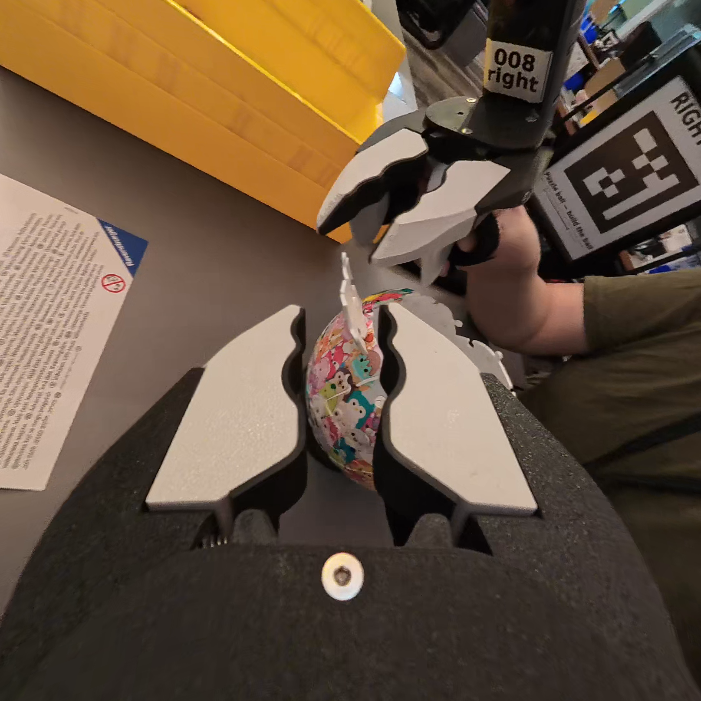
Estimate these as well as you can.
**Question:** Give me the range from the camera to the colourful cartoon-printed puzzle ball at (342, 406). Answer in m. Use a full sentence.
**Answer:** Along the camera's viewing axis, the colourful cartoon-printed puzzle ball at (342, 406) is 0.180 metres out.

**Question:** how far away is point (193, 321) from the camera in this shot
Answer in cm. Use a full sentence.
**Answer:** The distance from the camera to point (193, 321) is 22.5 centimetres.

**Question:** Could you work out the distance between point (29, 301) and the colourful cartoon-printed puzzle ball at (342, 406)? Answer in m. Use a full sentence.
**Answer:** Point (29, 301) and the colourful cartoon-printed puzzle ball at (342, 406) sit about 0.168 metres from each other.

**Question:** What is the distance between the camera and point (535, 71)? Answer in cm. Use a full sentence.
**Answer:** Point (535, 71) appears at a camera distance of 18.7 centimetres.

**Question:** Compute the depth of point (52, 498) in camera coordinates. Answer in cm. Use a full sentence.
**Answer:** The camera sees point (52, 498) at a depth of 16.0 centimetres.

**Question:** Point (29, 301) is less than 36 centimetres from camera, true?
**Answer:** yes

